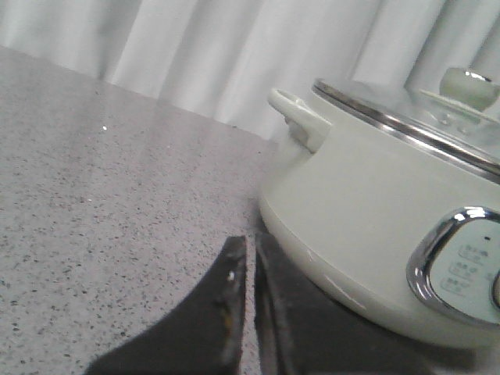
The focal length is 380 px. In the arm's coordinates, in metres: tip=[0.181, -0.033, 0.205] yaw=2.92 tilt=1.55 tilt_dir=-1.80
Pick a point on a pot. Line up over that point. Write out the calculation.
Pot: at (376, 233)
Going straight down, the gripper lands: below the picture
Offset right in the picture ≈ 0.101 m
Offset up in the picture ≈ 0.125 m
Picture right, in the arm's axes = (cos(yaw), sin(yaw)) = (cos(2.92), sin(2.92)) = (-0.976, 0.220)
Picture up, in the arm's axes = (-sin(yaw), cos(yaw)) = (-0.220, -0.976)
Move = offset right × picture right + offset up × picture up = 0.101 × (-0.976, 0.220) + 0.125 × (-0.220, -0.976) = (-0.126, -0.100) m
New position = tip + move = (0.181, -0.033) + (-0.126, -0.100) = (0.055, -0.133) m
Distance to move = √((-0.126)² + (-0.100)²) = 0.161 m
Lined up before moving (within 0.02 m)? 0.161 ≥ 0.02, so no
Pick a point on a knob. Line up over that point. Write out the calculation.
Knob: at (466, 84)
Going straight down, the gripper lands: below the picture
Offset right in the picture ≈ 0.148 m
Offset up in the picture ≈ 0.216 m
Picture right, in the arm's axes = (cos(yaw), sin(yaw)) = (cos(2.92), sin(2.92)) = (-0.976, 0.220)
Picture up, in the arm's axes = (-sin(yaw), cos(yaw)) = (-0.220, -0.976)
Move = offset right × picture right + offset up × picture up = 0.148 × (-0.976, 0.220) + 0.216 × (-0.220, -0.976) = (-0.192, -0.178) m
New position = tip + move = (0.181, -0.033) + (-0.192, -0.178) = (-0.011, -0.211) m
Distance to move = √((-0.192)² + (-0.178)²) = 0.262 m
Lined up before moving (within 0.02 m)? 0.262 ≥ 0.02, so no
